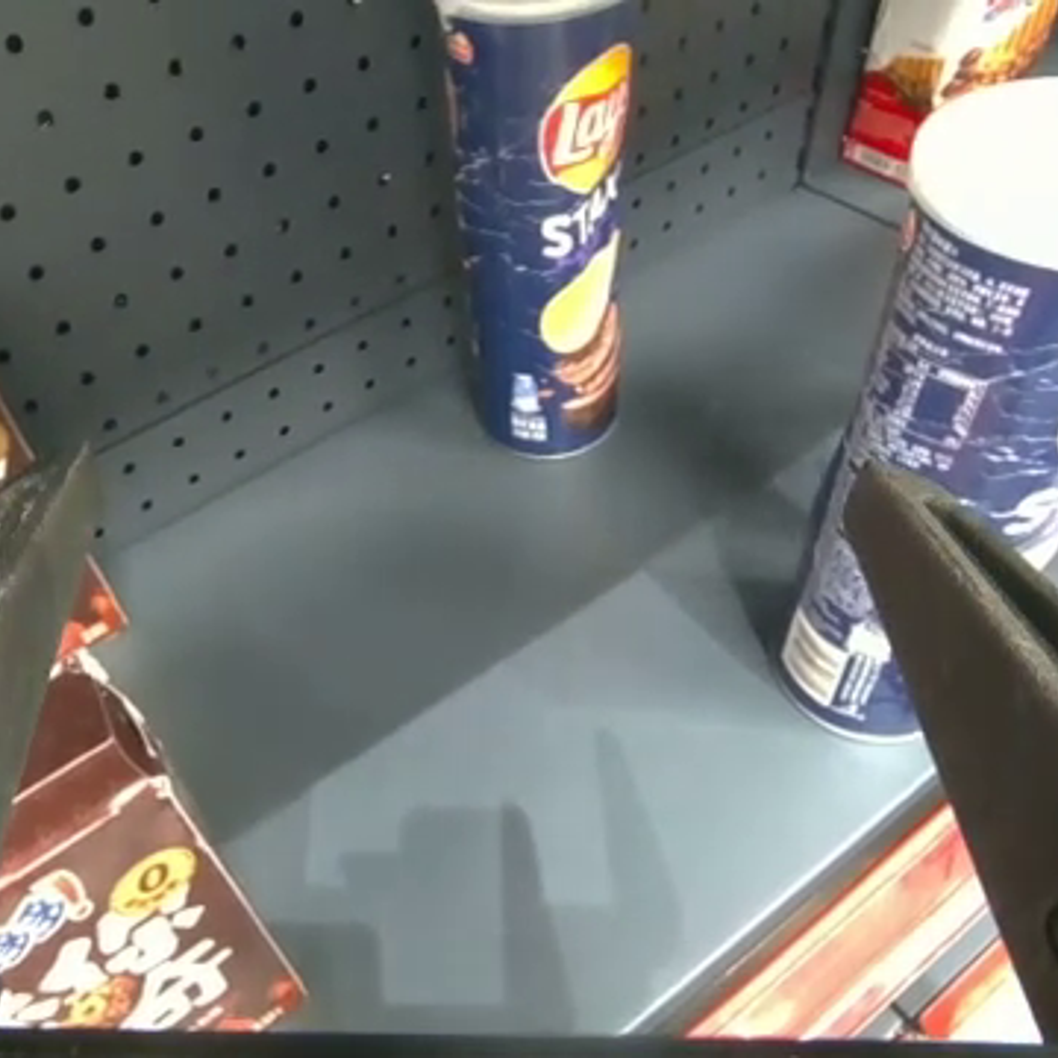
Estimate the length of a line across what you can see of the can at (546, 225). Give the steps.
Physical size ≈ 5.9 cm
Endpoints: (462, 231), (617, 221)
Size in pixels = √((617 - 462)² + (231 - 221)²) = 155 px
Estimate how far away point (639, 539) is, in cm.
41.8
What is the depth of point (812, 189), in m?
0.554
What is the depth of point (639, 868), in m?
0.325
